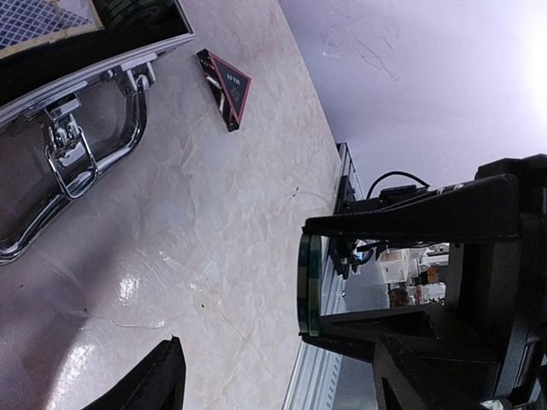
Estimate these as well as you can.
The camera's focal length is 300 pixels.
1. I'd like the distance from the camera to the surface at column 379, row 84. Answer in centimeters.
53.5
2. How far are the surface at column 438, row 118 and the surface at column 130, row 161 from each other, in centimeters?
58.8
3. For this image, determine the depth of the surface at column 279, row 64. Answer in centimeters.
36.3
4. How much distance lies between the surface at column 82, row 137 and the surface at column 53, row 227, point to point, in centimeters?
3.9
